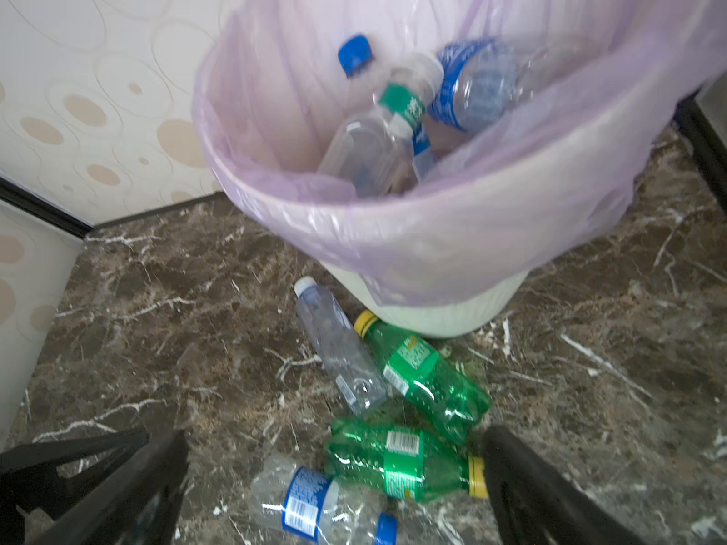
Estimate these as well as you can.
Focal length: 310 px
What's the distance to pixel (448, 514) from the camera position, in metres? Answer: About 0.324 metres.
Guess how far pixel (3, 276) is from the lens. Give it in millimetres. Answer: About 572 millimetres.
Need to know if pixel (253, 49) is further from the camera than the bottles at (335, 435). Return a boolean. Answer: False
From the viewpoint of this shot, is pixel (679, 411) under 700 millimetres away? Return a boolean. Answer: True
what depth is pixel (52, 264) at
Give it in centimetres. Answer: About 65.7 centimetres.
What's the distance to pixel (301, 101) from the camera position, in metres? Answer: About 0.291 metres.
